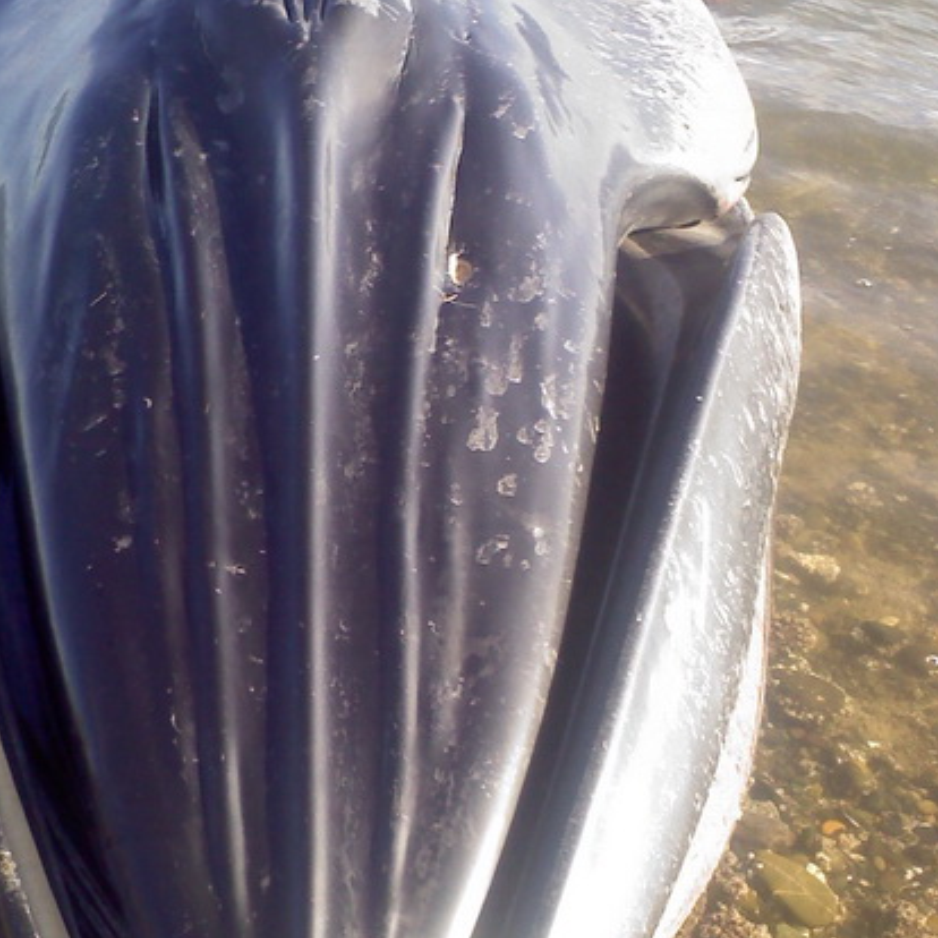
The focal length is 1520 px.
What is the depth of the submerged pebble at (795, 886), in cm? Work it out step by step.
Endpoints: (765, 852), (829, 927)
Actual span ~ 20.3 cm
Span in pixels = sqrt((829 - 765)**2 + (927 - 852)**2) = 99 px
Distance = focal length * actual span / span in pixels = 1520 * 20.3 / 99 = 311.7 cm
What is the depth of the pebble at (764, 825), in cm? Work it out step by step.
Endpoints: (735, 833), (794, 833)
Actual span ~ 12.6 cm
Span in pixels = 794 - 735 = 59 px
Distance = focal length * actual span / span in pixels = 1520 * 12.6 / 59 = 324.6 cm
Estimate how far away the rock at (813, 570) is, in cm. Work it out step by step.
Endpoints: (784, 556), (841, 574)
Actual span ~ 15.7 cm
Span in pixels = sqrt((841 - 784)**2 + (574 - 556)**2) = 60 px
Distance = focal length * actual span / span in pixels = 1520 * 15.7 / 60 = 397.7 cm
